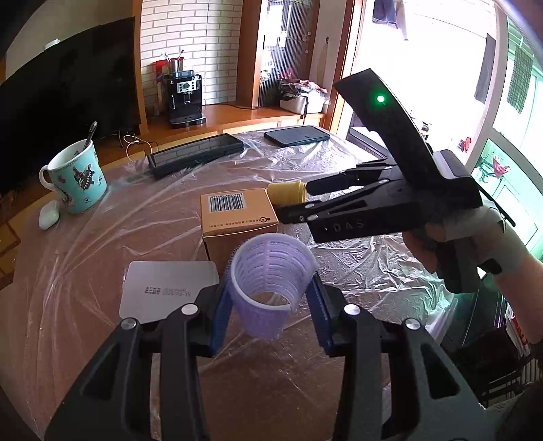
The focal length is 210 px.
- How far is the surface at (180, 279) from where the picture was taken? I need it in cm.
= 14.7
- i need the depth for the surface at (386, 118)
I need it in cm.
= 9.6
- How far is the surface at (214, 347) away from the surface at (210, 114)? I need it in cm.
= 155.1
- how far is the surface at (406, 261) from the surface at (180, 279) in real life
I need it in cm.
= 24.3
